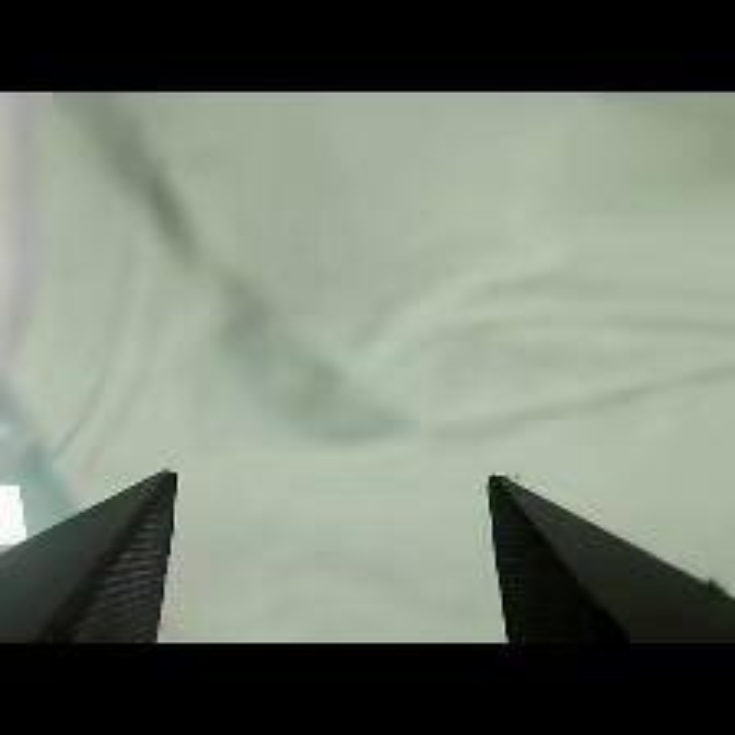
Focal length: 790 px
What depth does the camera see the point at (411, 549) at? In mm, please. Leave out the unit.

263

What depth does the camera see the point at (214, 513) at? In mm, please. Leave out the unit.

244

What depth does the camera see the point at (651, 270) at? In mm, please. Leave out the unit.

223

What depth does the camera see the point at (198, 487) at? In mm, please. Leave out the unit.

239

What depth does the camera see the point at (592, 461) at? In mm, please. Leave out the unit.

255

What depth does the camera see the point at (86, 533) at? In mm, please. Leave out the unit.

95

